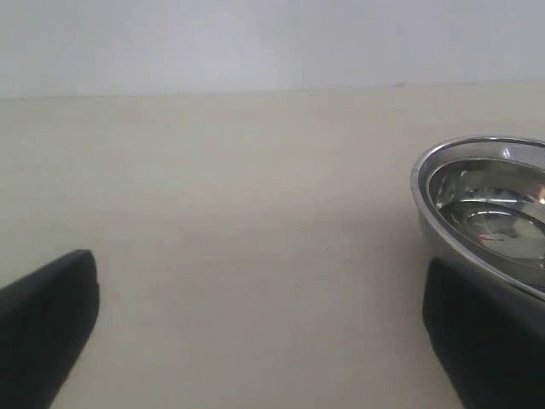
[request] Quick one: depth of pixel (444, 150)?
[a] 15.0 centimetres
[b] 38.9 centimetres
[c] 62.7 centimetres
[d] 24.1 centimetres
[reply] b
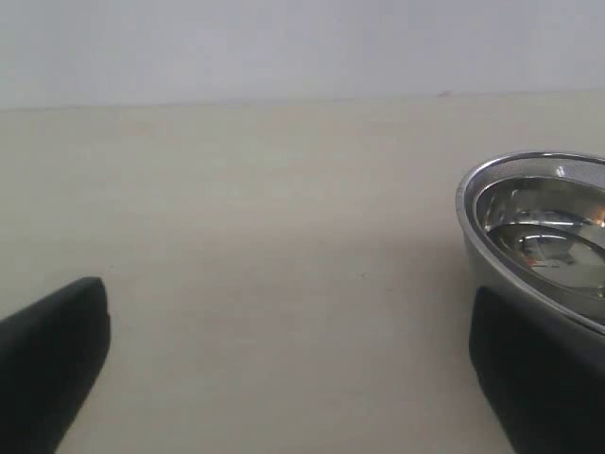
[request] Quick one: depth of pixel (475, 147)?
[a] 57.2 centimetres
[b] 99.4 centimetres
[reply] a
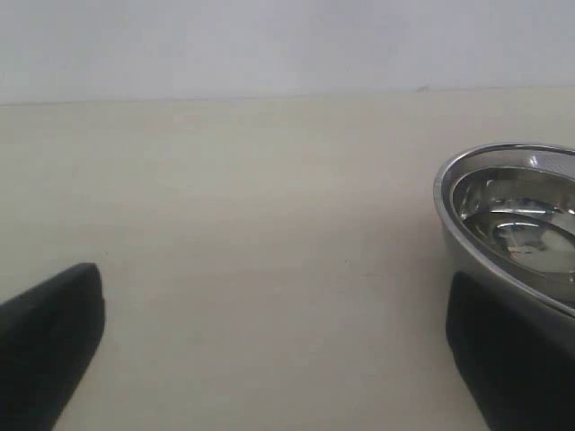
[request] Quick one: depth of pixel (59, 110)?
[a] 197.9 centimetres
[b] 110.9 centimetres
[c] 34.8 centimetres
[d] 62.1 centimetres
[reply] d
